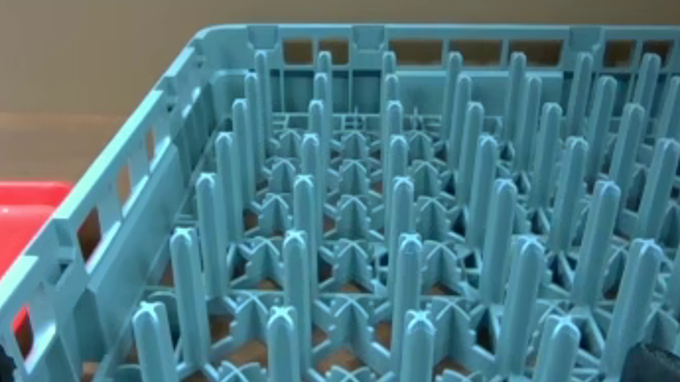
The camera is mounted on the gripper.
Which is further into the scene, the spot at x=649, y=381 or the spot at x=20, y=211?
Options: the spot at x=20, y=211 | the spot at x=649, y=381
the spot at x=20, y=211
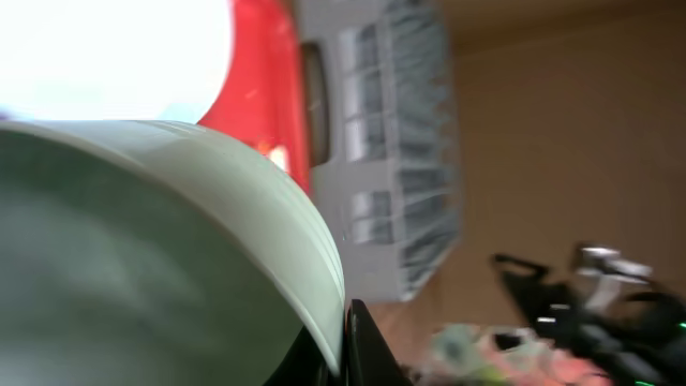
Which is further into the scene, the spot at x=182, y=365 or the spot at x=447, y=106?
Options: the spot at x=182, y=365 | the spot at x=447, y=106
the spot at x=447, y=106
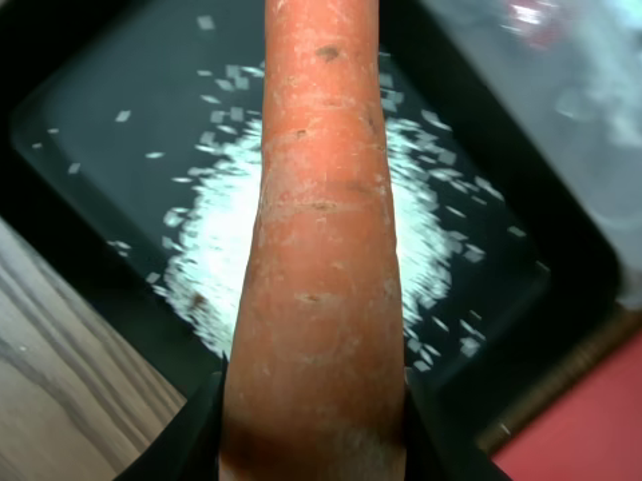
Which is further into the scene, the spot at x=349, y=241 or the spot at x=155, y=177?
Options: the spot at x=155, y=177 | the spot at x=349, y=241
the spot at x=155, y=177
